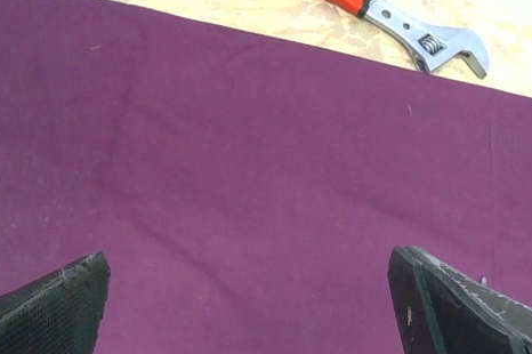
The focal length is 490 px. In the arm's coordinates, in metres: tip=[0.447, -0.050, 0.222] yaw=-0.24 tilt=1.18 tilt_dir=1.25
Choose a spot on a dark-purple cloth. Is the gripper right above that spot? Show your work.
Dark-purple cloth: pixel (34, 125)
Where the gripper would land: (206, 305)
Offset right in the picture ≈ -0.127 m
Offset up in the picture ≈ 0.119 m
Picture right, in the arm's axes = (cos(yaw), sin(yaw)) = (cos(-0.24), sin(-0.24)) = (0.971, -0.238)
Picture up, in the arm's axes = (-sin(yaw), cos(yaw)) = (0.238, 0.971)
Move = offset right × picture right + offset up × picture up = -0.127 × (0.971, -0.238) + 0.119 × (0.238, 0.971) = (-0.095, 0.146) m
Goal = tip + move = (0.447, -0.050) + (-0.095, 0.146) = (0.352, 0.096) m
Length of the move = √((-0.095)² + 0.146²) = 0.174 m
Lined up (within 0.02 m)? 0.174 ≥ 0.02, so no
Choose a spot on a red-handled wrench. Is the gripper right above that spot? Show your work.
Red-handled wrench: pixel (434, 45)
Where the gripper would land: (206, 305)
Offset right in the picture ≈ 0.184 m
Offset up in the picture ≈ 0.222 m
Picture right, in the arm's axes = (cos(yaw), sin(yaw)) = (cos(-0.24), sin(-0.24)) = (0.971, -0.238)
Picture up, in the arm's axes = (-sin(yaw), cos(yaw)) = (0.238, 0.971)
Move = offset right × picture right + offset up × picture up = 0.184 × (0.971, -0.238) + 0.222 × (0.238, 0.971) = (0.231, 0.172) m
Goal = tip + move = (0.447, -0.050) + (0.231, 0.172) = (0.678, 0.122) m
Length of the move = √(0.231² + 0.172²) = 0.288 m
Lined up (within 0.02 m)? 0.288 ≥ 0.02, so no
